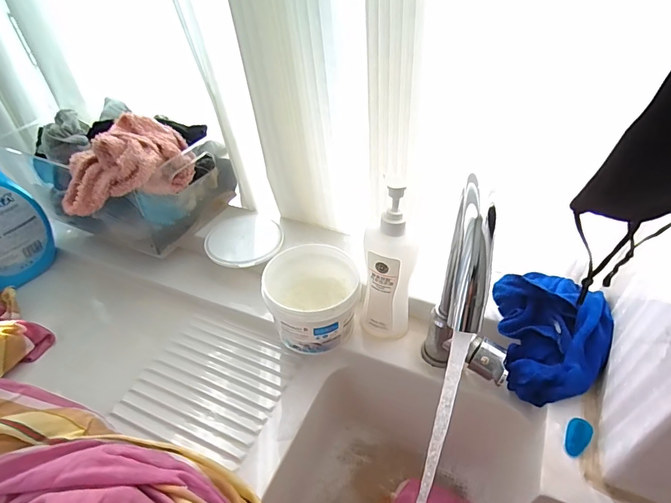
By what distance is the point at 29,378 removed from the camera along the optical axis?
0.551m

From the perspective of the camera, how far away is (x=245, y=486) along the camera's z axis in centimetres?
41.4

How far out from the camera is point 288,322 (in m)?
0.505

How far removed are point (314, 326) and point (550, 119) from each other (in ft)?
1.202

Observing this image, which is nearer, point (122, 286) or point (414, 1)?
point (414, 1)

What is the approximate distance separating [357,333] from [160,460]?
28.4 cm

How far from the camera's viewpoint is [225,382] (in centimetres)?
52.8

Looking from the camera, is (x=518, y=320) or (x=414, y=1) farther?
(x=518, y=320)

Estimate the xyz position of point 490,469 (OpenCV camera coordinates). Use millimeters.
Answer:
(198, 280, 528)

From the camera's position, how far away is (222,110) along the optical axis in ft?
1.995

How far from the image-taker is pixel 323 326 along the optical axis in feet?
1.643

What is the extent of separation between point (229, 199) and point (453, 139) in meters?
0.407

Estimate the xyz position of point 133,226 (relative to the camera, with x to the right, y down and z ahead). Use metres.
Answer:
(-0.301, -0.037, 0.618)

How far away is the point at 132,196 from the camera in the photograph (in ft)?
1.807

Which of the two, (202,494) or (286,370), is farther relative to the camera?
(286,370)

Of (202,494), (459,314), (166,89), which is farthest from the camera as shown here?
(166,89)

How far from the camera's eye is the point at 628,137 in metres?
0.296

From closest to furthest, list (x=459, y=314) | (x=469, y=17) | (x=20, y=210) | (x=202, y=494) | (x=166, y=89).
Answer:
(x=459, y=314)
(x=202, y=494)
(x=469, y=17)
(x=20, y=210)
(x=166, y=89)

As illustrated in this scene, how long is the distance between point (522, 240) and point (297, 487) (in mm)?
428

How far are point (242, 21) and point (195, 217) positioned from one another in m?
0.313

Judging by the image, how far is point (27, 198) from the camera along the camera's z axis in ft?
2.126

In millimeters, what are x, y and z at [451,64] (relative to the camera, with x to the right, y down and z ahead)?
(128, -207, 462)

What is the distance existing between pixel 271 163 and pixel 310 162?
6.0 cm
